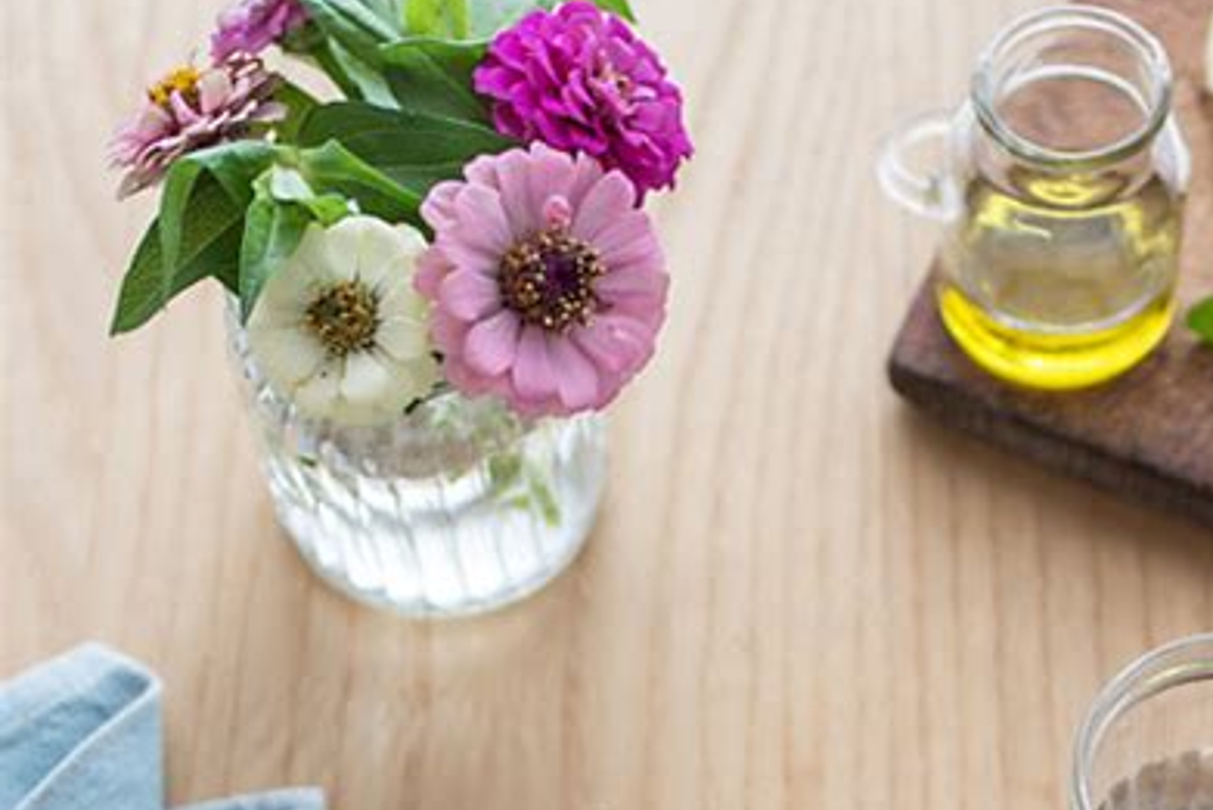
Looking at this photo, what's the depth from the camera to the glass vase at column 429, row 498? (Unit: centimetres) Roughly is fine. About 100 cm
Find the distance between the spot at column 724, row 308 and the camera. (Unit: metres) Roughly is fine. About 1.08 m
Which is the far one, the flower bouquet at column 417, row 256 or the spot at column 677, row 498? The spot at column 677, row 498
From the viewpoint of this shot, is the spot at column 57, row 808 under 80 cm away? No
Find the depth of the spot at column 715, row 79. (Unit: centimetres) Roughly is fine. About 111 cm
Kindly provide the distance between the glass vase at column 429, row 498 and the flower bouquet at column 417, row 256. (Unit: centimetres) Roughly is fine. About 11 cm
